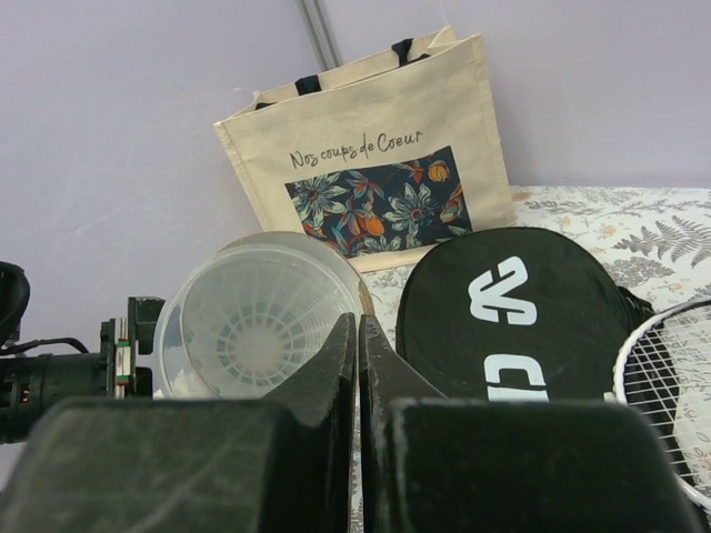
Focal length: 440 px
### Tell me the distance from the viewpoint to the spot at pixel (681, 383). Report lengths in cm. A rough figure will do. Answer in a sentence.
The range from the camera to the spot at pixel (681, 383) is 34 cm.

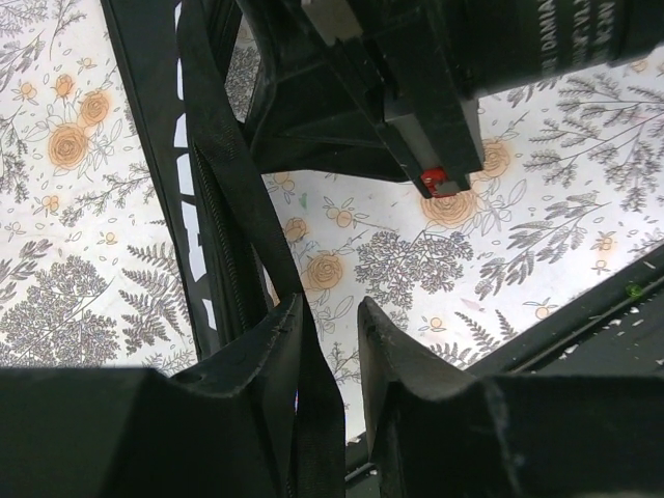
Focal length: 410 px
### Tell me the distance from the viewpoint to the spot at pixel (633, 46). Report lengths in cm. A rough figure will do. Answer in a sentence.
The range from the camera to the spot at pixel (633, 46) is 8 cm.

